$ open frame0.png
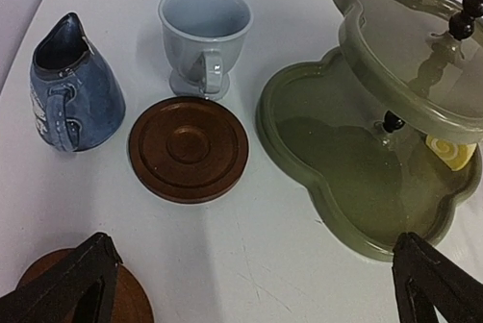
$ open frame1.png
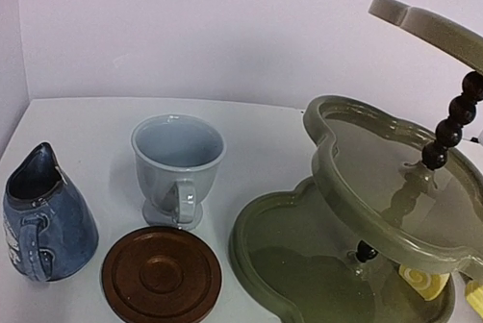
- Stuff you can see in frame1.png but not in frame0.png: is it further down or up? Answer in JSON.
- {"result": "up"}
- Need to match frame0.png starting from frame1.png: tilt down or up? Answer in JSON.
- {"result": "down"}
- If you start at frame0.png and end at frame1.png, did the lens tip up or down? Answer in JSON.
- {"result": "up"}
